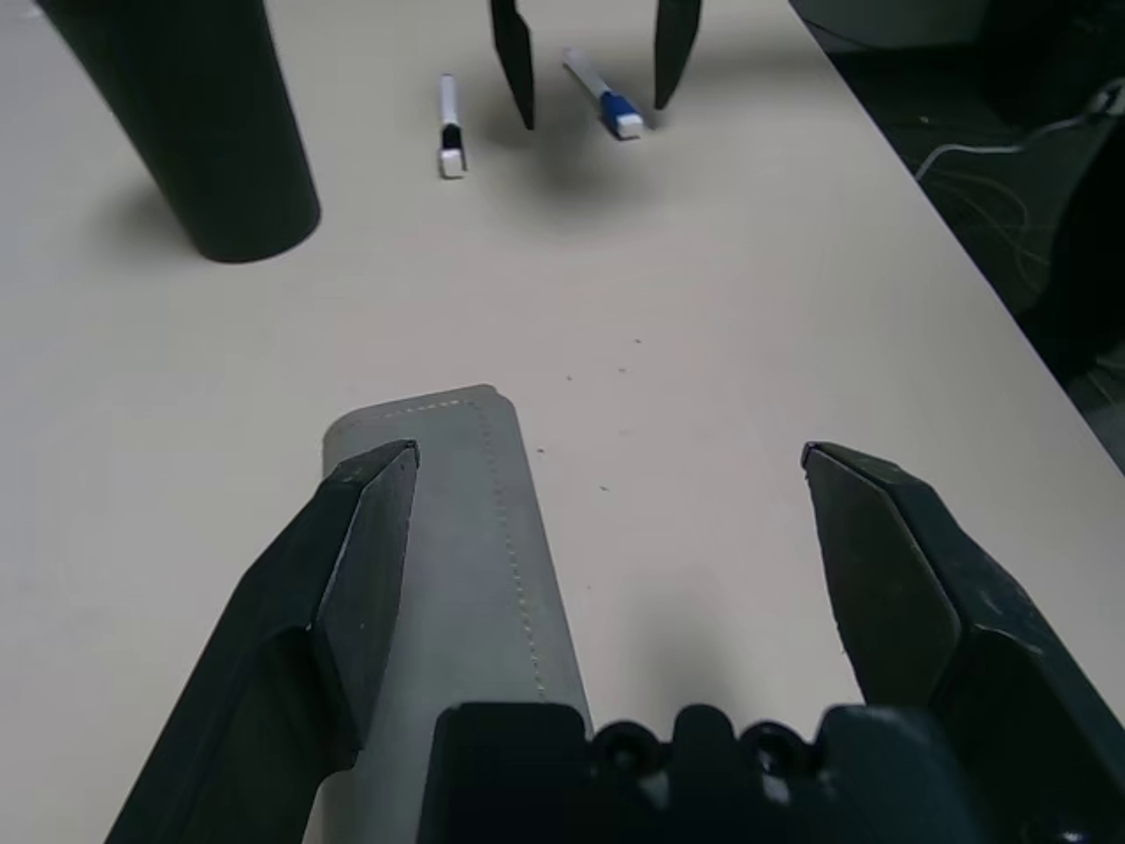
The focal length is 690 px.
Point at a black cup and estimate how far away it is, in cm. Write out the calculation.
Position in the image: (185, 71)
Opposite edges: (134, 144), (275, 54)
Apparent span = √((275 − 134)² + (144 − 54)²) = 167 px
Actual span ≈ 6.3 cm
Depth = focal length × actual span ÷ apparent span = 690 × 6.3 ÷ 167 = 26.0 cm
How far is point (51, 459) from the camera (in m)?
0.232
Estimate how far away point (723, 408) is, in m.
0.226
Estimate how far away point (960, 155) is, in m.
1.783
